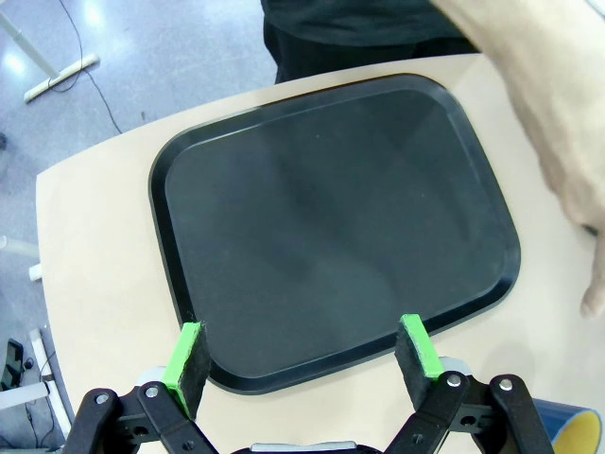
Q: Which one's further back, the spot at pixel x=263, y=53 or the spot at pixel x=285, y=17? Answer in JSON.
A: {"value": "spot at pixel x=263, y=53"}
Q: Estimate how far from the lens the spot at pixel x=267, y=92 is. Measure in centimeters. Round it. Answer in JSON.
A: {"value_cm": 35}
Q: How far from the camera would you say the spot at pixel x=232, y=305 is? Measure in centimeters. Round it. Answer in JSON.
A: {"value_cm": 30}
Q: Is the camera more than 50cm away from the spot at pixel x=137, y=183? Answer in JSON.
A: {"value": false}
